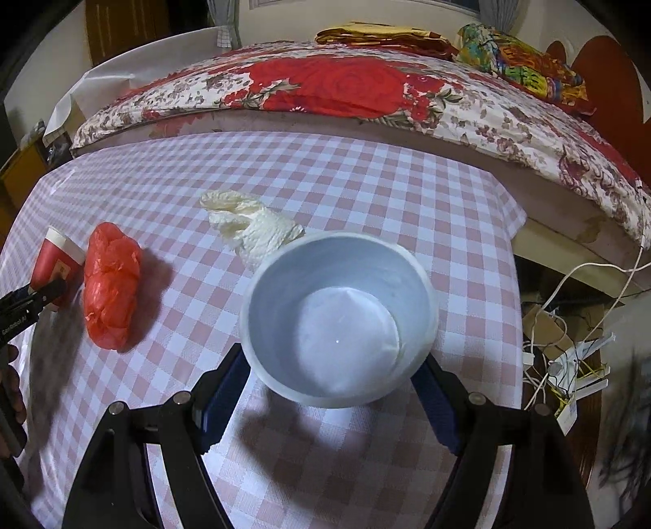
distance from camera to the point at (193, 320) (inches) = 6
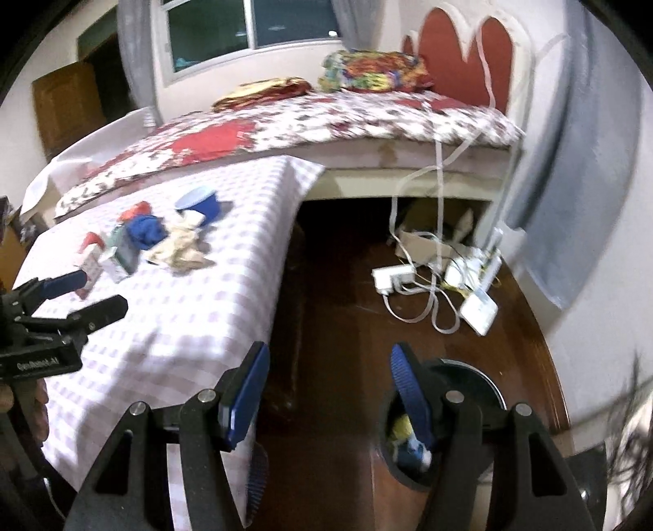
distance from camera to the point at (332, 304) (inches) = 32
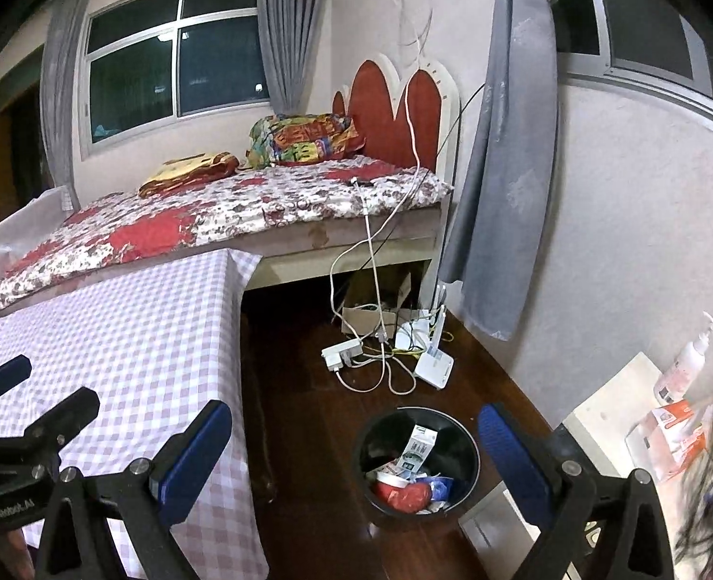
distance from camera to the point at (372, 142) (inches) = 54
